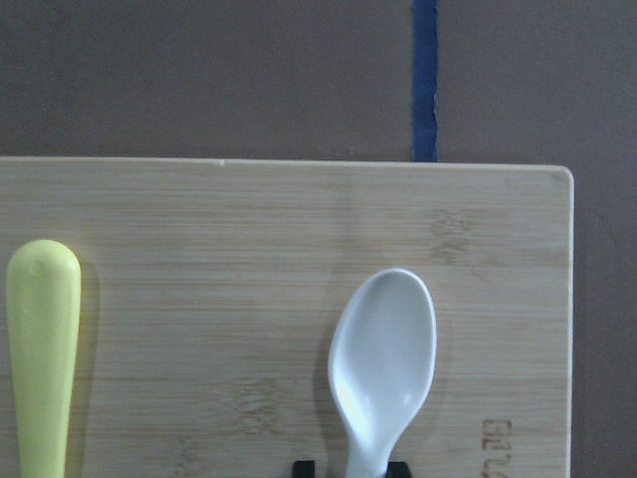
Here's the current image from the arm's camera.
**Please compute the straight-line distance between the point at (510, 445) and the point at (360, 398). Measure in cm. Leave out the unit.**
5.5

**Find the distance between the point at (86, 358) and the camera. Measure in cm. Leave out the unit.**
15.1

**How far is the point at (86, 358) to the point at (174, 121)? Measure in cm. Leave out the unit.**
8.7

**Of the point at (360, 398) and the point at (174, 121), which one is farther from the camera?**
point at (174, 121)

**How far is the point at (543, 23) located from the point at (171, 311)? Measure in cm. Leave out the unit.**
17.0

